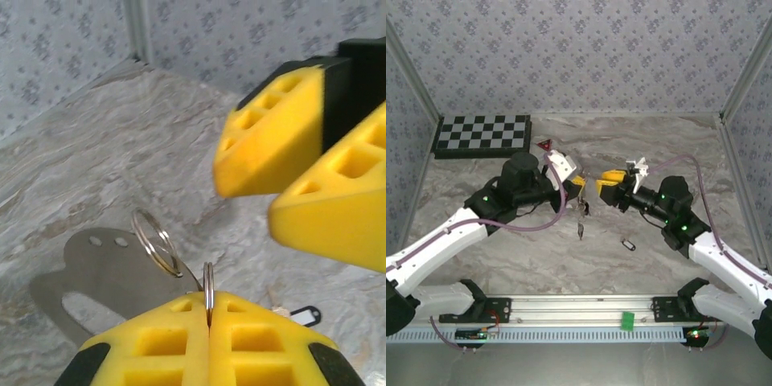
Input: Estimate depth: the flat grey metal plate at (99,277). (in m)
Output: Looks like 0.398 m.
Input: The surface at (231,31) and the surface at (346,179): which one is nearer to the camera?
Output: Pretty sure it's the surface at (346,179).
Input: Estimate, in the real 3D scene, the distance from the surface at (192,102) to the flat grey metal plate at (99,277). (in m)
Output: I get 0.404 m.
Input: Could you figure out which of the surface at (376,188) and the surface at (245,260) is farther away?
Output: The surface at (245,260), I'd say.
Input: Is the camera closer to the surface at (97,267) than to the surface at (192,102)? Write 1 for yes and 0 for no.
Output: 1
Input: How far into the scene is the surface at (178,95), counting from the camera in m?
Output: Approximately 0.670 m.
